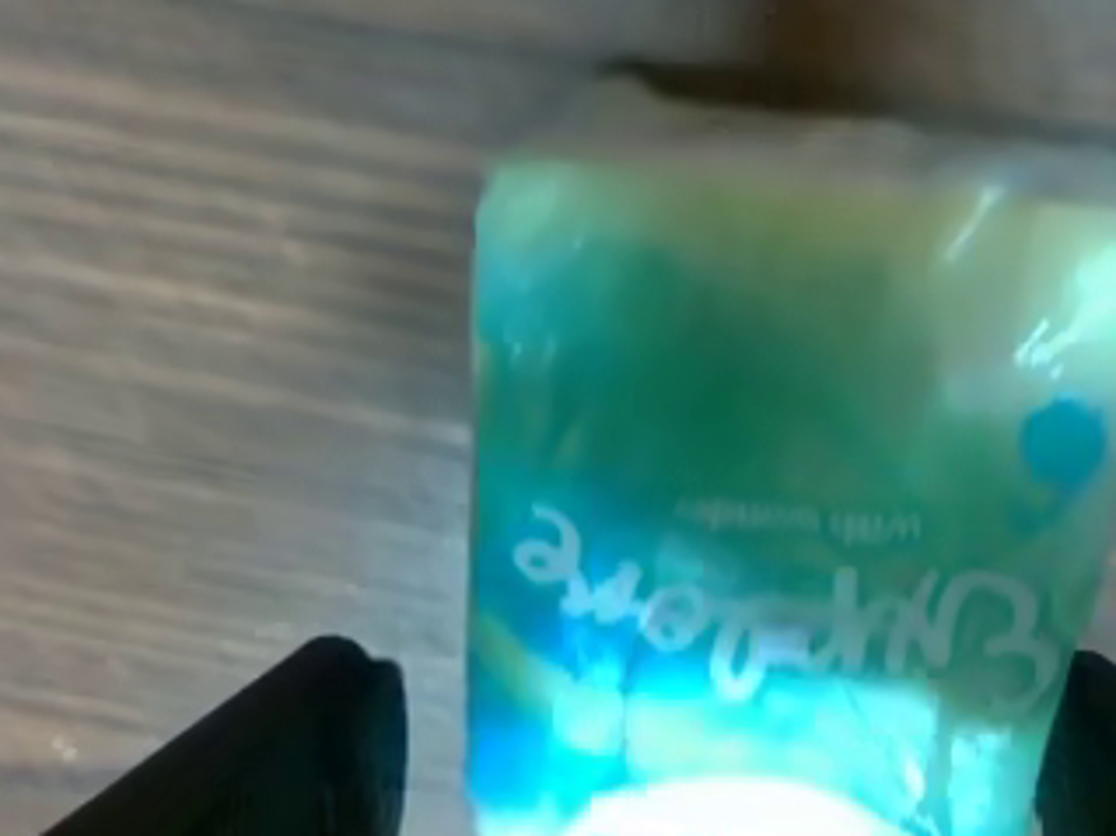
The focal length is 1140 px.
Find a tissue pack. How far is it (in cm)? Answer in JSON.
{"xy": [809, 512], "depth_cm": 7.8}
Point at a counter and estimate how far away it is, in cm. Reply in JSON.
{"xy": [8, 92], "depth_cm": 10.9}
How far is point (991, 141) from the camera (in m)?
0.101
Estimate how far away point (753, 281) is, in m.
0.074
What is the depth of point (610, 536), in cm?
7.9
